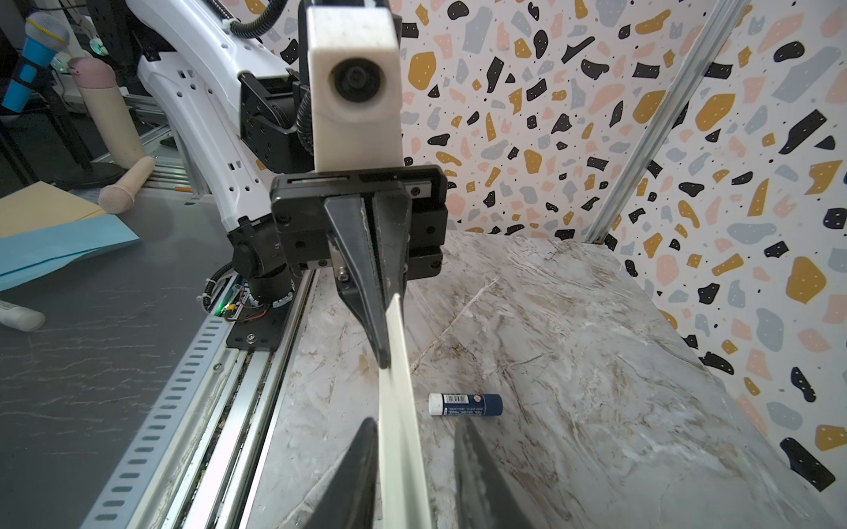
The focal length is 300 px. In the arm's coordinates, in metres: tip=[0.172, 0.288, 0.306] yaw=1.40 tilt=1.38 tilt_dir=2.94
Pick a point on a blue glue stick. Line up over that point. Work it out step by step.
Blue glue stick: at (445, 403)
Where the gripper would land: (413, 431)
Gap right in the image ≈ 0.084 m
Gap up in the image ≈ 0.156 m
Image right, in the arm's axes = (cos(yaw), sin(yaw)) = (cos(1.40), sin(1.40)) = (0.170, 0.985)
Image up, in the arm's axes = (-sin(yaw), cos(yaw)) = (-0.985, 0.170)
Move = gap right × image right + gap up × image up = 0.084 × (0.170, 0.985) + 0.156 × (-0.985, 0.170) = (-0.139, 0.109) m
Goal = tip + move = (0.172, 0.288) + (-0.139, 0.109) = (0.033, 0.397) m
Distance to move = √((-0.139)² + 0.109²) = 0.177 m
Lined up to begin with (within 0.02 m)? 0.177 ≥ 0.02, so no
